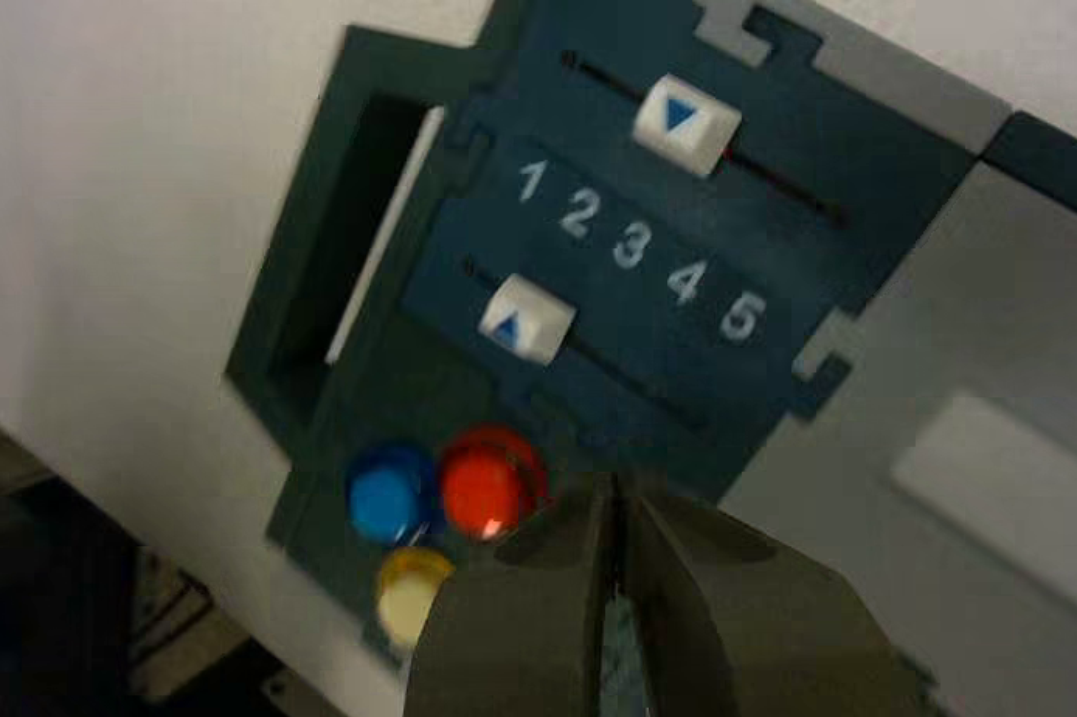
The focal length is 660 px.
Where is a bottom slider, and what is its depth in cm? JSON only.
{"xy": [528, 318], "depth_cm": 15.2}
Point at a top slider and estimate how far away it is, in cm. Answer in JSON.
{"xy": [688, 124], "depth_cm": 12.9}
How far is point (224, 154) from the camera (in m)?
0.309
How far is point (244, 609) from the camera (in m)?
0.366
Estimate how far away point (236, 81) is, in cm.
29.8
